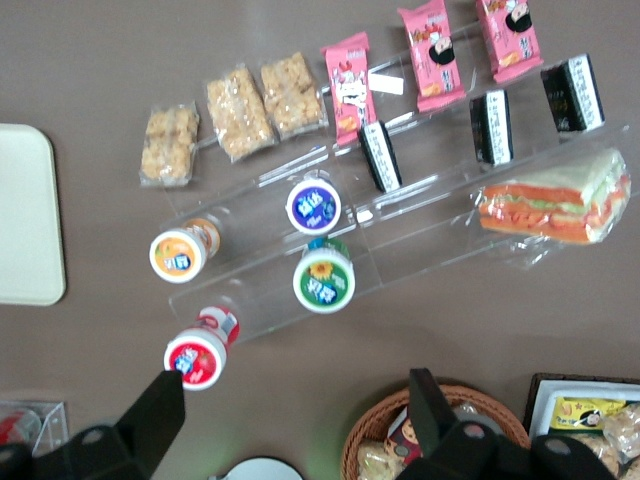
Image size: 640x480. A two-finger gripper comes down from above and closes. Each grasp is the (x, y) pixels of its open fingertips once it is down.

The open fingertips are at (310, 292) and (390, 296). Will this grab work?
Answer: No

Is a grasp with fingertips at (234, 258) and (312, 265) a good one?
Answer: No

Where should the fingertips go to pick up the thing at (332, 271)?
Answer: [[285, 270], [363, 275]]

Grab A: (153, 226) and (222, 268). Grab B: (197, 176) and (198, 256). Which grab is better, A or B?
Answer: A

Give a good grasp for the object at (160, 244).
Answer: [[165, 221], [206, 279]]

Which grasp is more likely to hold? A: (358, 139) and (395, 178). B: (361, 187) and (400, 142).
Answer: B

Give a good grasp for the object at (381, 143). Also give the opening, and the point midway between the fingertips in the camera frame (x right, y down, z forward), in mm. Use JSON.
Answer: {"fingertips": [[355, 165], [399, 150]], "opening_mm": 52, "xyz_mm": [59, -92, 431]}

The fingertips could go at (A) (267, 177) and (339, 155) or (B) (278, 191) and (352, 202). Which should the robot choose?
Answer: B

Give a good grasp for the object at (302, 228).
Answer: [[281, 211], [348, 201]]

